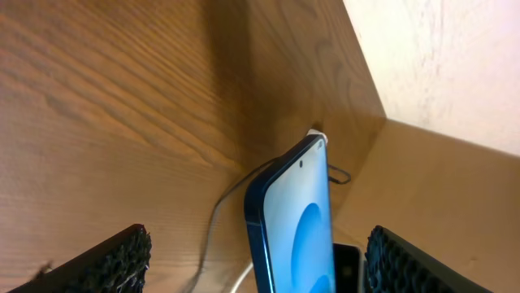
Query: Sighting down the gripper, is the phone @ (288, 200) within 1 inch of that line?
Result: yes
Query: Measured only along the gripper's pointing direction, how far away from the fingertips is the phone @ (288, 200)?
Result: Around 1.5 centimetres forward.
